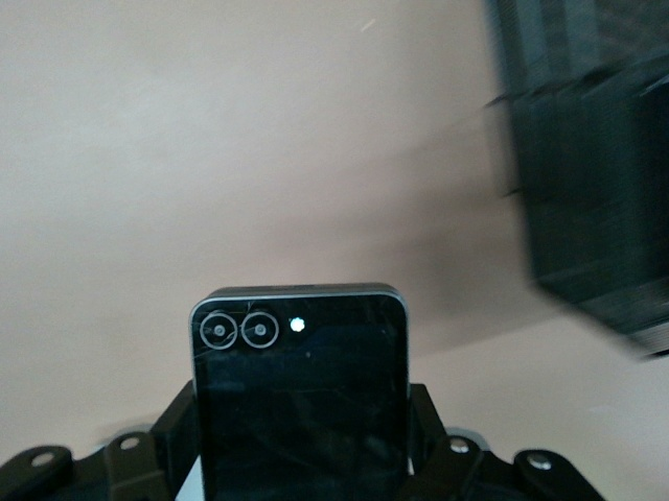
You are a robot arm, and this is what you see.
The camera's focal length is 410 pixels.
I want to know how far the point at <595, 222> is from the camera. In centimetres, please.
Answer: 30.3 centimetres
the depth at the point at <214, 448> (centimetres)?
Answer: 14.5 centimetres
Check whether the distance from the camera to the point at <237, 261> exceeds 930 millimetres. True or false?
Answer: false
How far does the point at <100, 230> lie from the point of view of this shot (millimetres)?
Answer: 378 millimetres
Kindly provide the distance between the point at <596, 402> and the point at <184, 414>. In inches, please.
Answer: 19.6 inches
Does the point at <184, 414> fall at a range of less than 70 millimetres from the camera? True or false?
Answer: false
